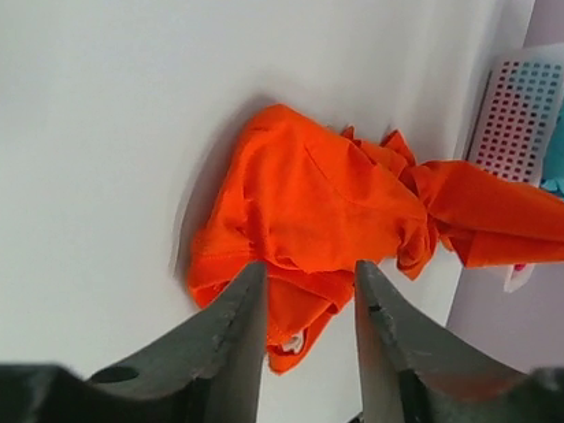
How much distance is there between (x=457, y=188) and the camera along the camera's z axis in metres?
0.468

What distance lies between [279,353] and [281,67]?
19.8 centimetres

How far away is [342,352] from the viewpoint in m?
0.551

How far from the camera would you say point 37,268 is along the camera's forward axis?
0.230 meters

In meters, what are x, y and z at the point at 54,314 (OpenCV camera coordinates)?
(-0.101, 0.046, 0.244)

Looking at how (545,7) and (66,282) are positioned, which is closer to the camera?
(66,282)

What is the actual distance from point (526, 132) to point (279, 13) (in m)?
0.469

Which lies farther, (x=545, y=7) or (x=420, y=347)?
(x=545, y=7)

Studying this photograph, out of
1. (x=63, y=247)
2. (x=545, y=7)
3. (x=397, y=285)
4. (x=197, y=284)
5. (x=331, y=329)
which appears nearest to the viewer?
(x=63, y=247)

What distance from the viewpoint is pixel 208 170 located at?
30.1cm

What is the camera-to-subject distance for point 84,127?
229mm

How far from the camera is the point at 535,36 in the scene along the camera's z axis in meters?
0.877

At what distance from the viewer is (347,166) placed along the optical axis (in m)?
0.381

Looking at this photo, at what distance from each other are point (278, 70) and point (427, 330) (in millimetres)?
259

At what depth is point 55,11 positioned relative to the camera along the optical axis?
0.205 meters

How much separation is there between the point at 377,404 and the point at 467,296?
36.65 inches

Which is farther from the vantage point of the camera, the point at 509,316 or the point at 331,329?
the point at 509,316

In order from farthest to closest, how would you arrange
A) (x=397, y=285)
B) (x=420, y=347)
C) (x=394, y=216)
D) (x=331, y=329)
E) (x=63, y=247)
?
(x=397, y=285)
(x=331, y=329)
(x=394, y=216)
(x=63, y=247)
(x=420, y=347)

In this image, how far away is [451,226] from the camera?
47.1 cm

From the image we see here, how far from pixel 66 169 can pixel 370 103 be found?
0.279 metres

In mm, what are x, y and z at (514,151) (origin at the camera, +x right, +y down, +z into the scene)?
(301, -78, 674)

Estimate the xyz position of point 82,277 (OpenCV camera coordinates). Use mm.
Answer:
(-91, 30, 251)

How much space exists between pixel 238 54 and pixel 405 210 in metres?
0.202
